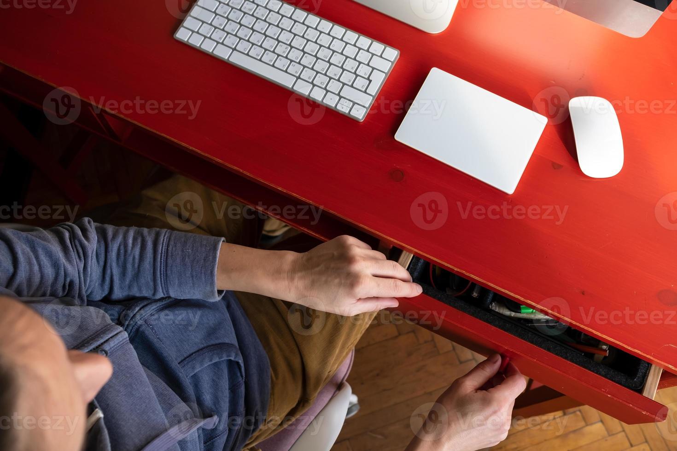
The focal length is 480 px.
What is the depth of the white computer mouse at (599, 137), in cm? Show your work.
Opposite edges: (590, 96), (605, 178)
Physical span ≈ 12.5 cm
Span in pixels = sqrt((605 - 590)^2 + (178 - 96)^2) = 83 px
Depth = focal length * physical span / span in pixels = 480 * 12.5 / 83 = 72.3 cm
